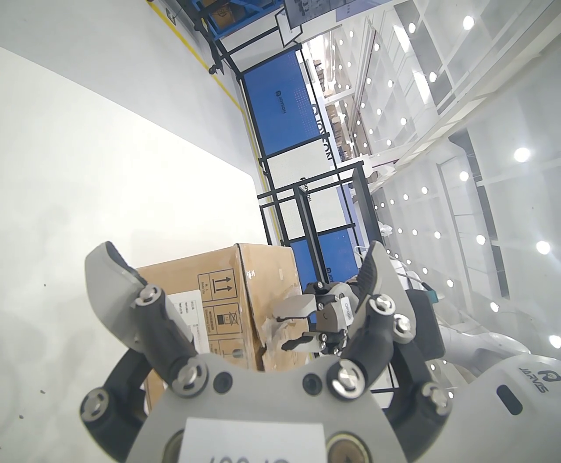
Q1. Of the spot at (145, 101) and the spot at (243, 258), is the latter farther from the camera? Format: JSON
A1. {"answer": false}

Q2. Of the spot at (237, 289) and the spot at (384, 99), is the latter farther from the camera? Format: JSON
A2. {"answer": true}

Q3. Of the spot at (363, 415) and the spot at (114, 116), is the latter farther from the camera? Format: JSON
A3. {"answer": true}

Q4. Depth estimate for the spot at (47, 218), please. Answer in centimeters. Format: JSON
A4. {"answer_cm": 19.8}

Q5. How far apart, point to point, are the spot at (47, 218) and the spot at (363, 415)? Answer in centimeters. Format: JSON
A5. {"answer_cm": 29.4}

